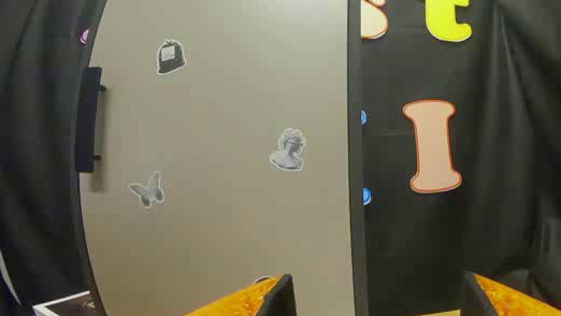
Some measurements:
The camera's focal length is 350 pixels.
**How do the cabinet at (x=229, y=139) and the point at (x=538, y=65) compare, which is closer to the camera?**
cabinet at (x=229, y=139)

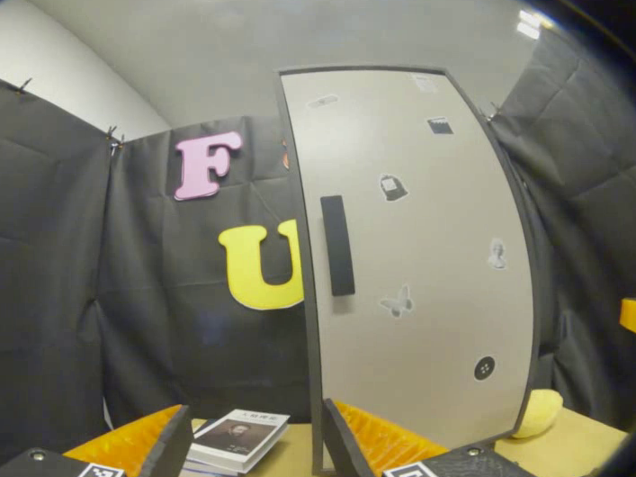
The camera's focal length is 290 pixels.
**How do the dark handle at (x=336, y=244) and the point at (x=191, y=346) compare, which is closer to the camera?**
dark handle at (x=336, y=244)

